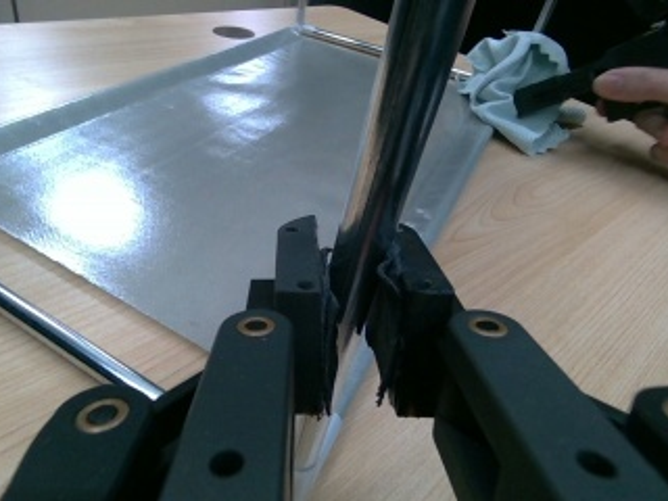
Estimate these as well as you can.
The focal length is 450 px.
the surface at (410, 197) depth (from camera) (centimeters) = 30
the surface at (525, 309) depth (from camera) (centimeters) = 24
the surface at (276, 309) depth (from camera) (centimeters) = 8
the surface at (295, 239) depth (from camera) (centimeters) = 10
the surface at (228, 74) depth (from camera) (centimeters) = 41
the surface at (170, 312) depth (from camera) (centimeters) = 19
